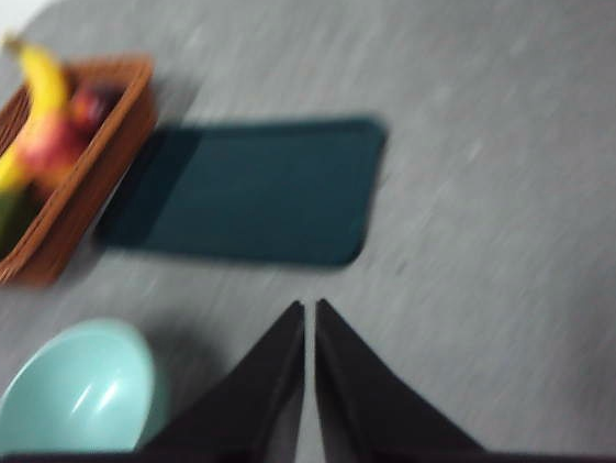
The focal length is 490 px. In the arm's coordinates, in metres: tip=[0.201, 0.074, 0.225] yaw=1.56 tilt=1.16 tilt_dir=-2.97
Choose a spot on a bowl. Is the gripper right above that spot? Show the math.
Bowl: at (69, 390)
Going straight down, the gripper lands: below the image
Gap right in the image ≈ -0.252 m
Gap up in the image ≈ 0.080 m
Image right, in the arm's axes = (cos(yaw), sin(yaw)) = (cos(1.56), sin(1.56)) = (0.011, 1.000)
Image up, in the arm's axes = (-sin(yaw), cos(yaw)) = (-1.000, 0.011)
Move = gap right * image right + gap up * image up = -0.252 * (0.011, 1.000) + 0.080 * (-1.000, 0.011) = (-0.083, -0.251) m
Target = tip + move = (0.201, 0.074) + (-0.083, -0.251) = (0.118, -0.177) m
Distance to move = sqrt((-0.083)^2 + (-0.251)^2) = 0.264 m
Lined up (within 0.02 m)? 0.264 >= 0.02, so no
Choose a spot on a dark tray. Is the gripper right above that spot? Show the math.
Dark tray: at (245, 205)
Going straight down, the gripper lands: below the image
Gap right in the image ≈ -0.133 m
Gap up in the image ≈ 0.234 m
Image right, in the arm's axes = (cos(yaw), sin(yaw)) = (cos(1.56), sin(1.56)) = (0.011, 1.000)
Image up, in the arm's axes = (-sin(yaw), cos(yaw)) = (-1.000, 0.011)
Move = gap right * image right + gap up * image up = -0.133 * (0.011, 1.000) + 0.234 * (-1.000, 0.011) = (-0.235, -0.130) m
Target = tip + move = (0.201, 0.074) + (-0.235, -0.130) = (-0.034, -0.056) m
Distance to move = sqrt((-0.235)^2 + (-0.130)^2) = 0.269 m
Lined up (within 0.02 m)? 0.269 >= 0.02, so no
